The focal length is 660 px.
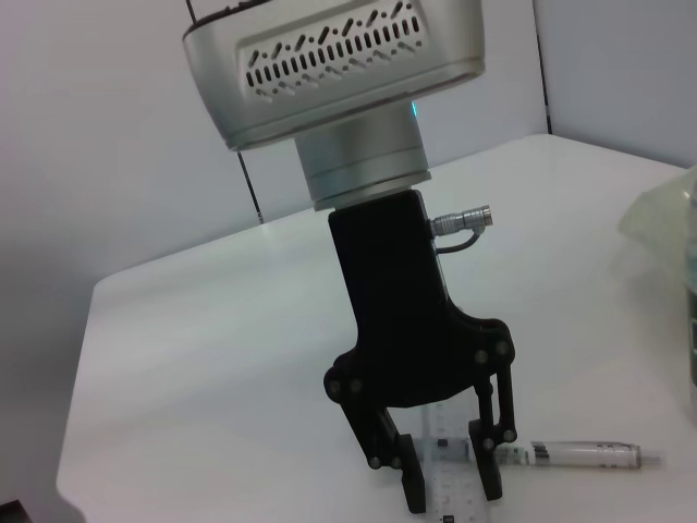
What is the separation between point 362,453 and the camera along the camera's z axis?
0.39 m

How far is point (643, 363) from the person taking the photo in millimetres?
401

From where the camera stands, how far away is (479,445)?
0.32 m

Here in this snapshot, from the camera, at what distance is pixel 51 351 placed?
80.0 cm

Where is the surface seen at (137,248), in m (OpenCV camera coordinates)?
(-0.261, -0.016, 0.793)

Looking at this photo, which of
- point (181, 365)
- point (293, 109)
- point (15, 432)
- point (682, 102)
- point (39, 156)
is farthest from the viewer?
point (15, 432)

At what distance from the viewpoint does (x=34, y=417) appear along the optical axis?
82.2 centimetres

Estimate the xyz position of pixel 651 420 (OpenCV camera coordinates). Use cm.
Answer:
(15.8, 8.4, 35.5)

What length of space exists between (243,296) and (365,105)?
1.420 ft

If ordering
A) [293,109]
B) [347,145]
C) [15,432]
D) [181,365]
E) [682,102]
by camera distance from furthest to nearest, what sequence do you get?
1. [15,432]
2. [682,102]
3. [181,365]
4. [347,145]
5. [293,109]

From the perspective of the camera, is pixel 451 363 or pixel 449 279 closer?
pixel 451 363

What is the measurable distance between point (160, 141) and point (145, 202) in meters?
0.07

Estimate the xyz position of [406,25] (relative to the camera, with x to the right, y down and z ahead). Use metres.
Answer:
(0.017, -0.078, 0.219)

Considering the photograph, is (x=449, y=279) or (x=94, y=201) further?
(x=94, y=201)

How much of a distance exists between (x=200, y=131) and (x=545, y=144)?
1.397ft

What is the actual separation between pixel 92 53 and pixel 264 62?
0.57 meters

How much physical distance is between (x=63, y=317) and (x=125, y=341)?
0.749 ft

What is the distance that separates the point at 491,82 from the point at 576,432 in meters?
0.59

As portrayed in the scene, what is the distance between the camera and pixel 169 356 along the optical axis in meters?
0.56

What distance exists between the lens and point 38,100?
2.308 ft

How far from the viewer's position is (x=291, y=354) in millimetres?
512

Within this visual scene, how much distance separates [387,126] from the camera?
0.26 m

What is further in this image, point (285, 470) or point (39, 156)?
point (39, 156)
